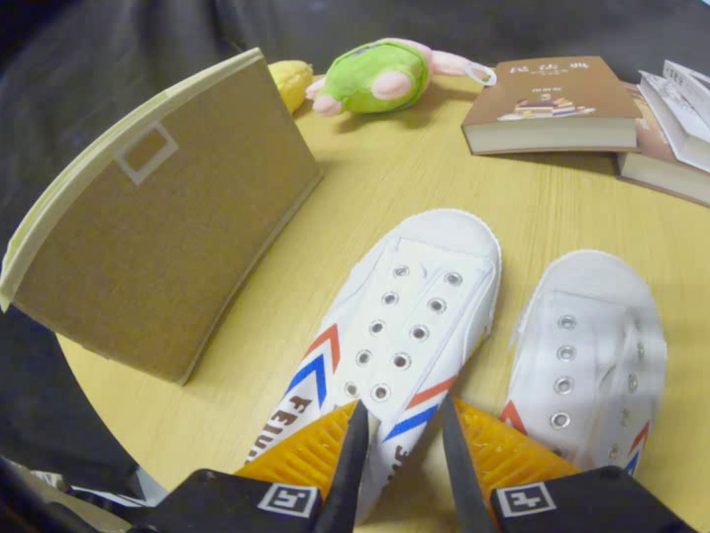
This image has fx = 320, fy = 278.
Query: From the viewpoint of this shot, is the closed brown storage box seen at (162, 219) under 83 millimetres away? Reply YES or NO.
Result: NO.
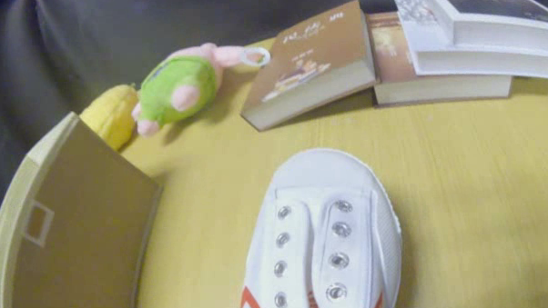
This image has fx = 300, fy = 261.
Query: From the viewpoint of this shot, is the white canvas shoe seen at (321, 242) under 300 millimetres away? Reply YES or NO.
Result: YES.
